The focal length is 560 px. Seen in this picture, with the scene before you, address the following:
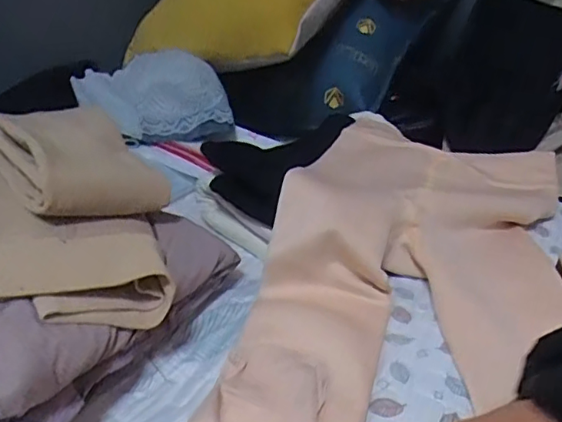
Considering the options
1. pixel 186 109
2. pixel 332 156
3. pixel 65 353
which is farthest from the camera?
pixel 186 109

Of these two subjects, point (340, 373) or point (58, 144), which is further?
point (58, 144)

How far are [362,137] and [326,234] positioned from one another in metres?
0.22

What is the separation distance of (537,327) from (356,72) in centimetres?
44.4

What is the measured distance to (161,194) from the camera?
467 mm

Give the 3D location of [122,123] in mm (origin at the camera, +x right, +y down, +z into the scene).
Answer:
(-198, -109, 706)

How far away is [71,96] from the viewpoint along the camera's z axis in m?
0.71

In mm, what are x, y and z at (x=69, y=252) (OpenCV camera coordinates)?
(-151, 29, 403)

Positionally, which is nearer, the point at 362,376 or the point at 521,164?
the point at 362,376

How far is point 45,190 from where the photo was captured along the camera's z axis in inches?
16.67

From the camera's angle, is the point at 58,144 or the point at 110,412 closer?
the point at 110,412

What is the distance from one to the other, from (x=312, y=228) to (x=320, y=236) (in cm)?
1.1

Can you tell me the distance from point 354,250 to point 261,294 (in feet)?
0.30

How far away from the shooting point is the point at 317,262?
0.50 meters

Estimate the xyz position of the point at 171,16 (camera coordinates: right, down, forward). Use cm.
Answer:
(-21.5, -38.4, 110.9)

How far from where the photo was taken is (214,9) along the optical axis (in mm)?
1051

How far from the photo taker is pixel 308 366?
40.9 cm

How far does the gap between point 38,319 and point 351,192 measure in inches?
11.68

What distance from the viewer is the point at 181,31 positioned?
1124mm

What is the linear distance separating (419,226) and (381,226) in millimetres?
39

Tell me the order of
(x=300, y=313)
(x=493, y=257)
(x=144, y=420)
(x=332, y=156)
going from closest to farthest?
(x=144, y=420), (x=300, y=313), (x=493, y=257), (x=332, y=156)

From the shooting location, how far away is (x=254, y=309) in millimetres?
482

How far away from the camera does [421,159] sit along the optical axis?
639mm
